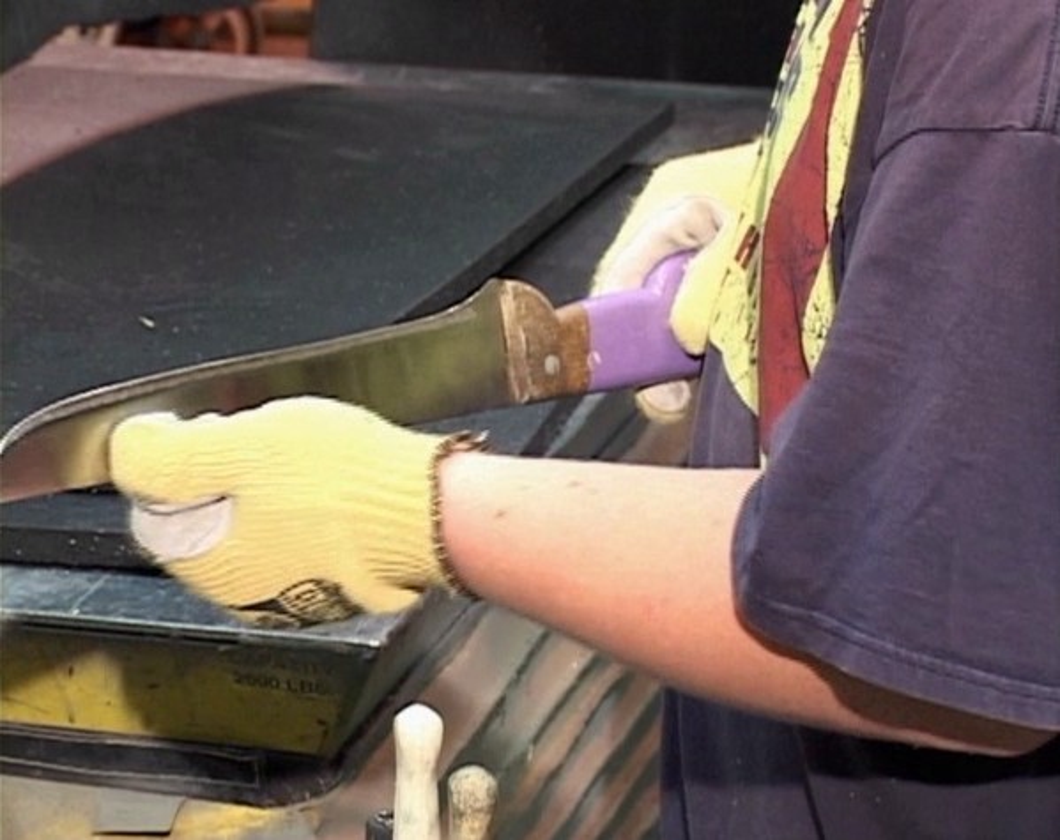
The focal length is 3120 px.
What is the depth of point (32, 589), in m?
1.580
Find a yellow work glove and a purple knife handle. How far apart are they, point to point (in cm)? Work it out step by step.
Yellow work glove: at (287, 508), depth ≈ 127.9 cm
Purple knife handle: at (639, 333), depth ≈ 159.1 cm
Offset in the image plane ≈ 17.5 cm
Depth offset = 159.1 - 127.9 = 31.2 cm
Straight-line distance = √(offset in the image plane² + depth offset²) = √(17.5² + 31.2²) = 35.8 cm
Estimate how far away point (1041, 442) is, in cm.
111.1
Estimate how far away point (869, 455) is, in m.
1.125
